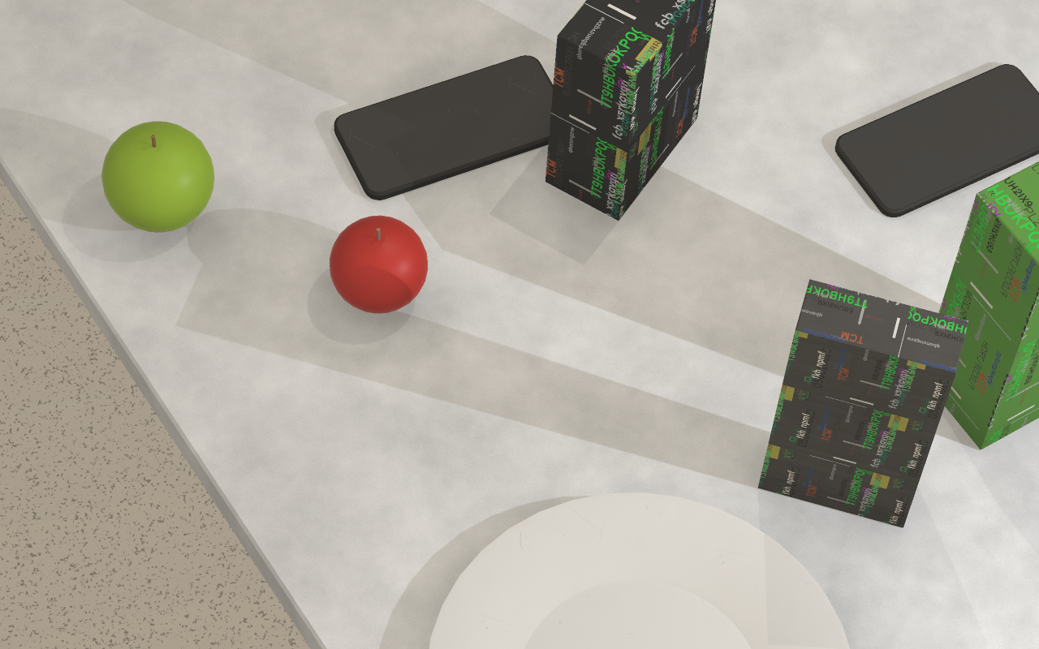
<question>Could you estimate how far the surface at (120, 557) is from the camera in metres? Round it.</question>
<answer>2.3 metres.</answer>
<question>Could you estimate how far the phone near (448, 127) is from the camera in metres? Round it.</question>
<answer>1.8 metres.</answer>
<question>Could you estimate how far the surface at (933, 346) is from the camera in metres? Round it.</question>
<answer>1.5 metres.</answer>
<question>Could you estimate how far the box near (860, 402) is from the camera in metres? Round it.</question>
<answer>1.5 metres.</answer>
<question>Could you estimate how far the surface at (121, 572) is from the camera in metres? Round it.</question>
<answer>2.3 metres.</answer>
<question>Could you estimate how far the surface at (873, 413) is from the camera in metres? Round it.</question>
<answer>1.5 metres.</answer>
<question>between the surface at (847, 143) and the surface at (1016, 188) which is further from camera</question>
<answer>The surface at (847, 143).</answer>
<question>Camera-to-surface at (916, 544) range in metres? Round it.</question>
<answer>1.6 metres.</answer>
